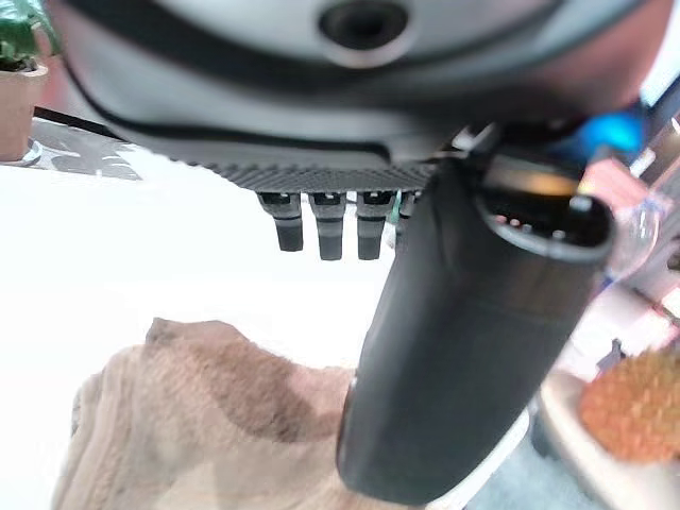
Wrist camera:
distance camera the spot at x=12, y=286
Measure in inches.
6.6 inches.
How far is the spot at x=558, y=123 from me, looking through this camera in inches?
2.1 inches.
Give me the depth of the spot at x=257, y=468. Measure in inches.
4.3 inches.
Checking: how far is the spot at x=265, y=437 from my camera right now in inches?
4.5 inches.
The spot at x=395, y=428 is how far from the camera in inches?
3.3 inches.
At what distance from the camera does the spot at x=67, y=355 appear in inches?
6.2 inches.
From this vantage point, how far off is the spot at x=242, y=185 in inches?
3.2 inches.
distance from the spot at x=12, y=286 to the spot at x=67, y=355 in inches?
2.1 inches.
